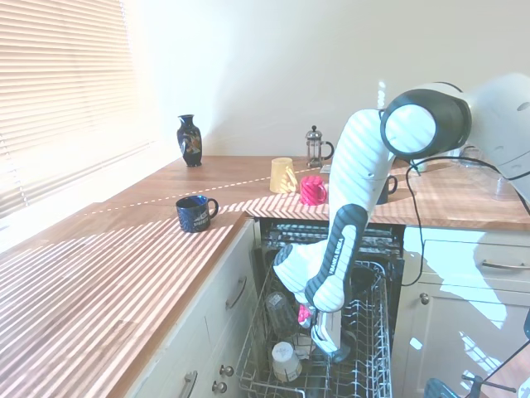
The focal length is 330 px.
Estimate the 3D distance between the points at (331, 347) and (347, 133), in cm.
50.5
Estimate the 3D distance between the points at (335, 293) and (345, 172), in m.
0.245
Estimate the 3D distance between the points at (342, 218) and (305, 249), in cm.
18.5
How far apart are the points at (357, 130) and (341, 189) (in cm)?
11.3
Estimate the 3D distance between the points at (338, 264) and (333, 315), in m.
0.259
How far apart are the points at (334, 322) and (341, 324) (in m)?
0.053
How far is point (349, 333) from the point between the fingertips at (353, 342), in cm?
3.4
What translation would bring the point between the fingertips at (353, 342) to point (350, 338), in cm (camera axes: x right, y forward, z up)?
-1.4, -2.7, 2.3
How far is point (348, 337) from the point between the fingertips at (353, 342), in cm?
4.6
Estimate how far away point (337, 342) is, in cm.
79.9
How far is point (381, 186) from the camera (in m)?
0.635
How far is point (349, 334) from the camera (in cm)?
88.5
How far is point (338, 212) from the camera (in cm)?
62.8
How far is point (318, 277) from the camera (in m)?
0.676
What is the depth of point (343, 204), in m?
0.626
